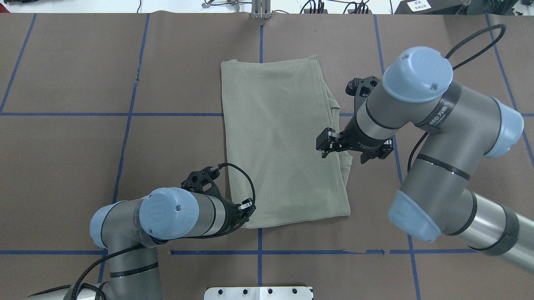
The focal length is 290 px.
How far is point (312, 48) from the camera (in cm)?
98.8
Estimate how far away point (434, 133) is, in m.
0.42
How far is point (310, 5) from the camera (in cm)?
115.3
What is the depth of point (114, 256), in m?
0.46
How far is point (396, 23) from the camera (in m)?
1.03
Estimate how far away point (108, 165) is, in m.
0.83
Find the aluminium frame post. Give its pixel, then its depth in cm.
(260, 9), 99.1 cm
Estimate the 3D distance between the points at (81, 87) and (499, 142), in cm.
107.3
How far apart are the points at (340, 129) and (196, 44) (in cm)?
55.8
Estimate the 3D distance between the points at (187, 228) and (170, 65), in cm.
68.6
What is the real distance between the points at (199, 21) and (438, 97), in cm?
87.8
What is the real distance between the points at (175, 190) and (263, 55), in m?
0.67
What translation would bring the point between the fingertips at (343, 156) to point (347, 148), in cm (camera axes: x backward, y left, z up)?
8.6, 1.3, 1.9
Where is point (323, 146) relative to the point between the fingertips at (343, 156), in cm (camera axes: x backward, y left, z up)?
6.9, 5.8, 2.4
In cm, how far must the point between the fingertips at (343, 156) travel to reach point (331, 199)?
16.3
